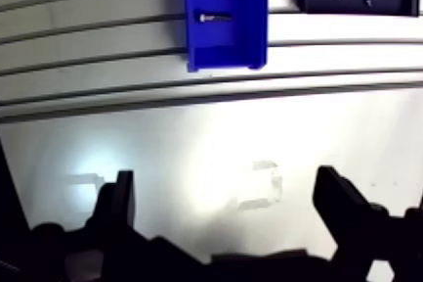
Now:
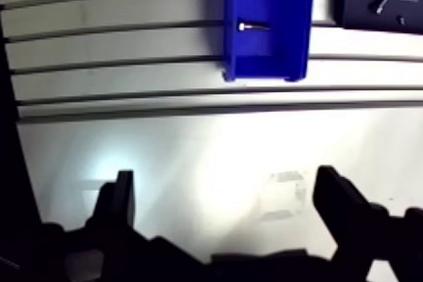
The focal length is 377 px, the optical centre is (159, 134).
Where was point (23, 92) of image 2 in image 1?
[1, 93]
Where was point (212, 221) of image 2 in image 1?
[190, 212]
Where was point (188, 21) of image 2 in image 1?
[150, 16]
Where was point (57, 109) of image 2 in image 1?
[33, 108]
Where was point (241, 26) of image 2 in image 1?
[202, 18]
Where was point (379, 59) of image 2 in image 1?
[348, 43]
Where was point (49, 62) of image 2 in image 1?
[23, 63]
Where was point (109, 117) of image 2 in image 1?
[82, 114]
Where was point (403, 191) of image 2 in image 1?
[387, 177]
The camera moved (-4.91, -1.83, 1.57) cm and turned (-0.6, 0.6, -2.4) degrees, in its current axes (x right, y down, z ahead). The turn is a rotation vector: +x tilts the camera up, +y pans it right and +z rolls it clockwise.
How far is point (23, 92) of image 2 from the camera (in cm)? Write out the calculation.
In image 1: (1, 93)
Lens distortion: too large to triangulate
Depth ≈ 54.1 cm
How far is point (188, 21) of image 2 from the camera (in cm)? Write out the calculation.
In image 1: (150, 16)
Lens distortion: small
Corrected for the turn = (150, 16) rotated by (0.6, -0.6, 2.4) degrees = (151, 11)
Shift in x = 151 - 188 = -37 px
Pixels from centre = 151 - 159 = -8 px
Depth = (focal length × move right - pixels from centre × move ahead) / shift = (377 × (-4.91) - (-8) × 1.57) / (-37) = (-1851.07 - (-12.56)) / (-37) = -1838.51 / (-37) = 49.7 cm
